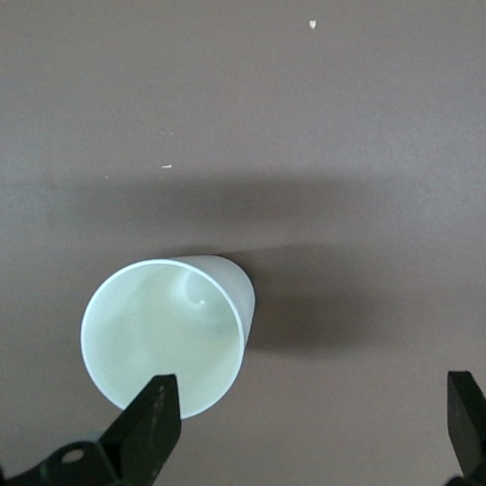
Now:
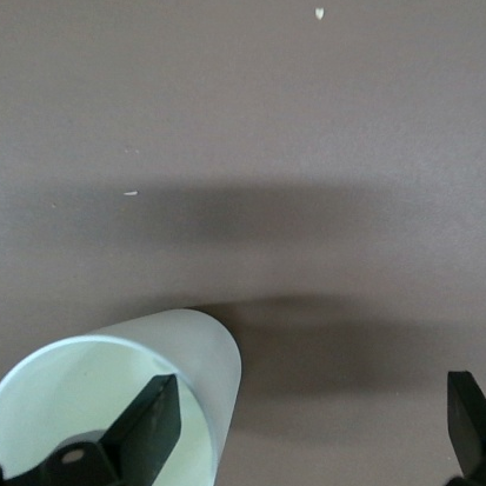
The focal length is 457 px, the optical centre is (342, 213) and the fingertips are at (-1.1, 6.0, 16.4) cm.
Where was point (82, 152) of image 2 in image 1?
[128, 134]
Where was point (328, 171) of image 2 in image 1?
[321, 148]
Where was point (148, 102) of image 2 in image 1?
[178, 95]
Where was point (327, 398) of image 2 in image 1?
[323, 324]
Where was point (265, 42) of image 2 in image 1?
[270, 47]
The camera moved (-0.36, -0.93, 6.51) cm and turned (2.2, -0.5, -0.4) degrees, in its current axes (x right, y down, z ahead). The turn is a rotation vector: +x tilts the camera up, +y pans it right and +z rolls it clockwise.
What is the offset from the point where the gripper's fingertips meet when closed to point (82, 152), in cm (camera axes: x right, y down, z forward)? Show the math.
Same point in image 1: (128, 134)
Lens distortion: small
With the camera's turn undone = (128, 134) rotated by (-2.2, 0.5, 0.4) degrees = (135, 151)
Parallax in x = 135 - 82 = 53 px
Pixels from centre = 135 - 342 = -207 px
Depth = (focal length * move right - pixels from centre * move ahead) / parallax = (457 * (-0.36) - (-207) * 6.51) / 53 = (-164.52 - (-1347.57)) / 53 = 1183.05 / 53 = 22.3 cm
Right of the camera = (x - centre x) * depth / focal length = (82 - 342) * 22.3 / 457 = -12.7 cm
Down from the camera = (y - centre y) * depth / focal length = (152 - 213) * 22.3 / 457 = -3.0 cm
From the fingertips = (right, down, depth) - fingertips = (-12.7, -3.0, 22.3) - (-1.1, 6.0, 16.4) = (-11.6, -9.0, 5.9) cm
Between the fingers? no
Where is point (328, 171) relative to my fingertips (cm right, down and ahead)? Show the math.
Same point in image 1: (321, 148)
Lens distortion: small
With the camera's turn undone = (321, 148) rotated by (-2.2, 0.5, 0.4) degrees = (325, 166)
Parallax in y = 166 - 171 = -5 px, too small to triangulate
Depth: about 22.1 cm
Right of the camera = (x - centre x) * depth / focal length = (328 - 342) * 22.1 / 457 = -0.7 cm
Down from the camera = (y - centre y) * depth / focal length = (171 - 213) * 22.1 / 457 = -2.0 cm
From the fingertips = (right, down, depth) - fingertips = (-0.7, -2.0, 22.1) - (-1.1, 6.0, 16.4) = (0.4, -8.0, 5.7) cm
Between the fingers? no
